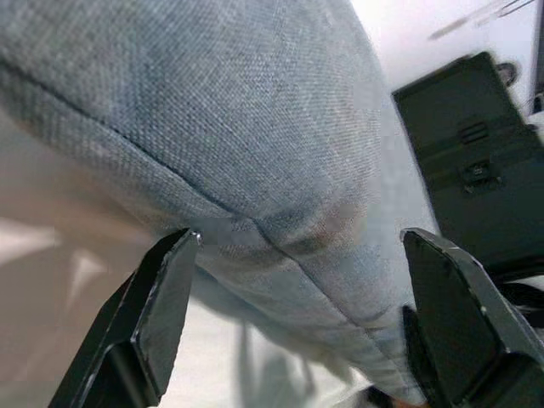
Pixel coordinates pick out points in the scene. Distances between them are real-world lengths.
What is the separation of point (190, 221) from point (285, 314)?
10.5 cm

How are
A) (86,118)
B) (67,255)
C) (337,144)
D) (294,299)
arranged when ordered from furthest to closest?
(294,299) > (67,255) > (337,144) > (86,118)

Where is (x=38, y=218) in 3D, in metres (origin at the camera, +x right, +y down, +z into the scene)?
(-0.081, 0.005, 0.121)

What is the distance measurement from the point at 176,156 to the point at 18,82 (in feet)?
0.096

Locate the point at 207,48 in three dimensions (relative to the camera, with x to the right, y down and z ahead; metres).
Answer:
(-0.012, -0.030, 0.067)

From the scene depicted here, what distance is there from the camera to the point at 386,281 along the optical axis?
164 millimetres

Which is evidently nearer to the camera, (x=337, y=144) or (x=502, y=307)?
(x=502, y=307)

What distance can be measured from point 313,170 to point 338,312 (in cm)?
10.2

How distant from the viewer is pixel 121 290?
0.075 meters

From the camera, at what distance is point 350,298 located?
0.530 ft

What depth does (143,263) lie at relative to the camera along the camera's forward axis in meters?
0.080

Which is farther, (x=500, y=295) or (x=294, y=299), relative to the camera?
(x=294, y=299)

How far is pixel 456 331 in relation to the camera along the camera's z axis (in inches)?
3.15

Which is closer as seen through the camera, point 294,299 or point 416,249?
point 416,249

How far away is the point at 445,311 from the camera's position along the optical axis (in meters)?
0.085

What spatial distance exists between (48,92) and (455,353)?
0.099m

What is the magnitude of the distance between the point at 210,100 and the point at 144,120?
1.3 cm

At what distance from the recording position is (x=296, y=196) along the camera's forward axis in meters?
0.099

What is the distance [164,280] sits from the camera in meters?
0.078

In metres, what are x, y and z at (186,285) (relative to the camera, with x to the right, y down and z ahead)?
(-0.023, 0.022, 0.094)

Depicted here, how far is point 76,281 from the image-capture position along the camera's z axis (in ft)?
0.409

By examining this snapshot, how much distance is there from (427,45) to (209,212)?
3.250ft

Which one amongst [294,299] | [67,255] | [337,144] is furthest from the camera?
[294,299]
